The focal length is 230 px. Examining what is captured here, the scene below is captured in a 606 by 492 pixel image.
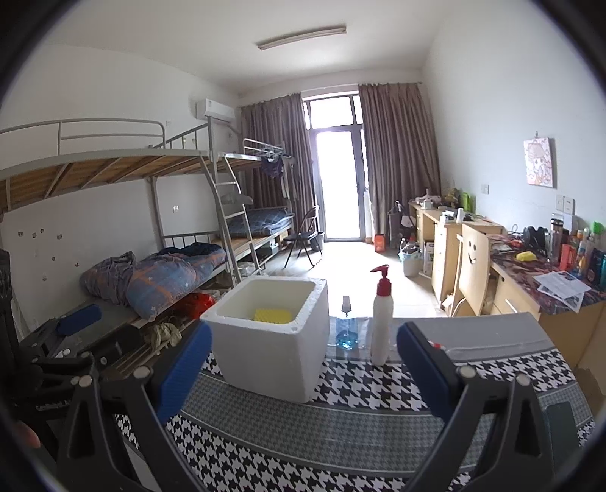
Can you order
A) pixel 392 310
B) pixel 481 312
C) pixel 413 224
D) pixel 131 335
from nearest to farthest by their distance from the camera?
pixel 131 335 < pixel 392 310 < pixel 481 312 < pixel 413 224

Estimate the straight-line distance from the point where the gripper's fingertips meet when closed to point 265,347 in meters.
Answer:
0.204

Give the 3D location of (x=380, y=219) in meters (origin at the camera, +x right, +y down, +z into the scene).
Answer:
(1.235, -0.621, 3.583)

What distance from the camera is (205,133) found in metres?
2.940

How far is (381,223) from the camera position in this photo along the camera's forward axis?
3566 mm

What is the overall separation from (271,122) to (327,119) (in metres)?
0.981

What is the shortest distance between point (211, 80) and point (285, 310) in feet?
13.421

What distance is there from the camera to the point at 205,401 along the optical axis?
34.1cm

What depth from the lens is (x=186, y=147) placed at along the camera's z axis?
263.0cm

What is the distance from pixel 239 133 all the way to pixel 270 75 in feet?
4.128

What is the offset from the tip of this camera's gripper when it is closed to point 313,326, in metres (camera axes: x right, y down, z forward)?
(0.014, 0.072, 0.224)

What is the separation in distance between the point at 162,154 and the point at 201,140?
75.51 inches

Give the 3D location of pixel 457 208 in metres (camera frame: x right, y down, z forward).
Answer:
(1.855, -0.592, 2.315)

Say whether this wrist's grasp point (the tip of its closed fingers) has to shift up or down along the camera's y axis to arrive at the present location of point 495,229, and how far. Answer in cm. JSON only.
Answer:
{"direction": "up", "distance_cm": 26.0}

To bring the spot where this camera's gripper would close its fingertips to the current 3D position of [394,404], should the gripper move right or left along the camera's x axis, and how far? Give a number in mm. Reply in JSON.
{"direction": "right", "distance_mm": 147}

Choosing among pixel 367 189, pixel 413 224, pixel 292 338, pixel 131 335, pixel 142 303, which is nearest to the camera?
pixel 131 335

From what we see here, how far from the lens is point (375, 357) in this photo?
0.396 metres

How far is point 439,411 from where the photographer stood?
6.3cm

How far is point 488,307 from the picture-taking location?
0.827 m

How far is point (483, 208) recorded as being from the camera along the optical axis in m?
1.726

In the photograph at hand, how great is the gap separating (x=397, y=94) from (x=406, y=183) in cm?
155.4

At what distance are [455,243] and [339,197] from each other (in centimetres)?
259.2

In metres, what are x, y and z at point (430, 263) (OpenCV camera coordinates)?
(1.405, 0.069, 2.312)

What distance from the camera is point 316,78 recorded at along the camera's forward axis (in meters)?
3.129

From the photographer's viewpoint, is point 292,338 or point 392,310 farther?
point 392,310

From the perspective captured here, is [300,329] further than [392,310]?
No

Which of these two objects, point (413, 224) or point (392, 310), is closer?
point (392, 310)
